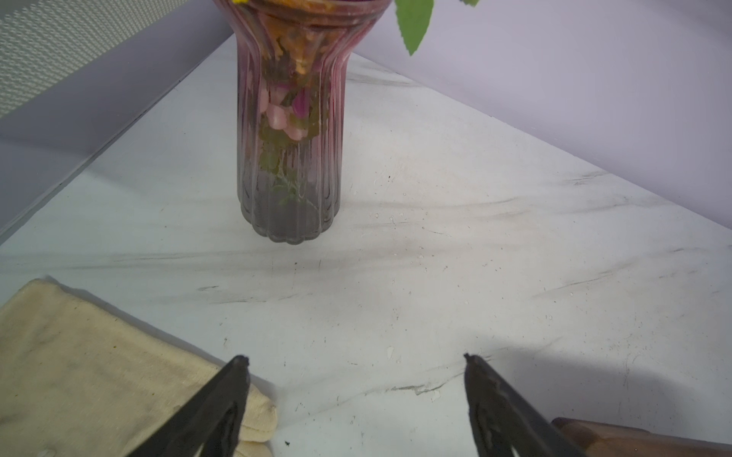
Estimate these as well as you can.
If this photo were printed on thin paper and viewed through the back against a light, would the vase at pixel (298, 39) appear to the right or left of the beige glove at pixel (95, 383)?
Left
Say someone nudges the beige glove at pixel (95, 383) straight away from the middle of the picture. Would it slide left or right?
Left
If the camera's view of one object were obstructed by the other after lining them up, which would be getting obstructed, the vase at pixel (298, 39) or the beige glove at pixel (95, 383)?
The beige glove
